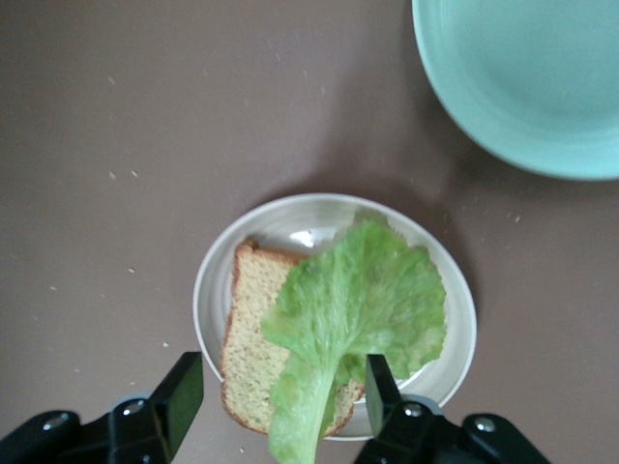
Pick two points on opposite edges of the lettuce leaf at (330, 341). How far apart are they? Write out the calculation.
Real size ≈ 13.5 cm
Endpoints: (271, 392), (429, 258)
Apparent size = √((429 − 271)² + (392 − 258)²) = 207 px
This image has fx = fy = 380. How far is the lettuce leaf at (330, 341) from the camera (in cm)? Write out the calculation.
Depth = focal length × real size / apparent size = 380 × 13.5 / 207 = 24.8 cm
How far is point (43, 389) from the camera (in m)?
0.389
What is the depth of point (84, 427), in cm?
11.0
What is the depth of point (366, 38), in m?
0.223
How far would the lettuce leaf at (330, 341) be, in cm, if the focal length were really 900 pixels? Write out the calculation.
Depth = focal length × real size / apparent size = 900 × 13.5 / 207 = 58.7 cm
